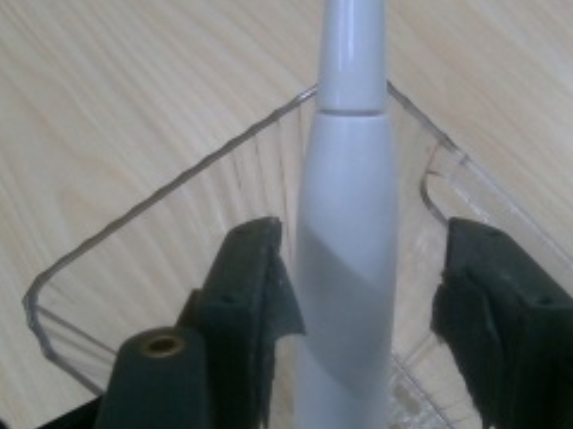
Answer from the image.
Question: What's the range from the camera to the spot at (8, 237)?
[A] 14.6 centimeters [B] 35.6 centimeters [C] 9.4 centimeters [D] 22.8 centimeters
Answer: D

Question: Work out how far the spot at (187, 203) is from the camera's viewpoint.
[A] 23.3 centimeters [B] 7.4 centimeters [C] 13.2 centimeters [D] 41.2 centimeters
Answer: A

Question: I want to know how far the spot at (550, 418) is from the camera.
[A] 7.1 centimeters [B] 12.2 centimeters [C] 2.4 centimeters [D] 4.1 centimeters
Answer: A

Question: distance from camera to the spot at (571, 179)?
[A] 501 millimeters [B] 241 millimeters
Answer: B

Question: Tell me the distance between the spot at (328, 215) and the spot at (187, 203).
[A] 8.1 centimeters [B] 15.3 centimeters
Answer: B

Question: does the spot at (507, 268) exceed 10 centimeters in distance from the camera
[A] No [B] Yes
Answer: A

